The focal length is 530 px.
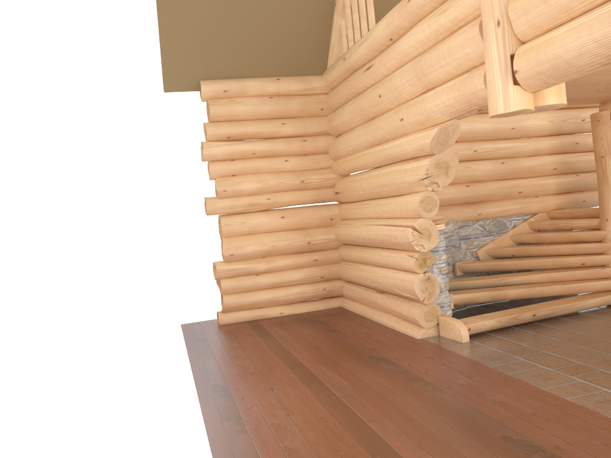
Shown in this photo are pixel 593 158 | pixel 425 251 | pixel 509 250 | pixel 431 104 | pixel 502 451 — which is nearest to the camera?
pixel 502 451

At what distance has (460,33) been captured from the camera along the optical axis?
554 cm

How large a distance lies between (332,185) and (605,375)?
19.4ft

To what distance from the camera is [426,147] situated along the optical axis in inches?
257

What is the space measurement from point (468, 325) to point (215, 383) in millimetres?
3283

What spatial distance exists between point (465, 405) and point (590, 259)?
14.9 ft

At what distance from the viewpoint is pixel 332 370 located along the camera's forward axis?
6.18 meters

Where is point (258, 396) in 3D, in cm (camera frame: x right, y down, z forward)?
(-49, 175, 554)

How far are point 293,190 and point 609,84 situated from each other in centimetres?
532

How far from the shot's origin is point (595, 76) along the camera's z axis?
5868 mm

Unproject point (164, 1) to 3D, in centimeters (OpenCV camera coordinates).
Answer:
(-223, -361, 838)

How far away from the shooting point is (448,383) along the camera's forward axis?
533 cm

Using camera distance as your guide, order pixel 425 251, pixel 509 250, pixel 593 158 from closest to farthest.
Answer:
pixel 425 251 < pixel 509 250 < pixel 593 158

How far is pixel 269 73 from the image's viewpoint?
31.7 ft

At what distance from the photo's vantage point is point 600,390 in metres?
4.75

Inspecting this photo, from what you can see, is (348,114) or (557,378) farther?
(348,114)

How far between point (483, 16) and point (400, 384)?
12.2ft

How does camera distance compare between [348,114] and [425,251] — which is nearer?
[425,251]

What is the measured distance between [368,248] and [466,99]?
371 centimetres

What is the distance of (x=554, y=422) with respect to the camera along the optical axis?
421 cm

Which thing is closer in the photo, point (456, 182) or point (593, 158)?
point (456, 182)

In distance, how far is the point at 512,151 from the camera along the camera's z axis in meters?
8.91

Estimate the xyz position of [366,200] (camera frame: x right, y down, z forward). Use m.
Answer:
(1.04, -0.48, 8.99)
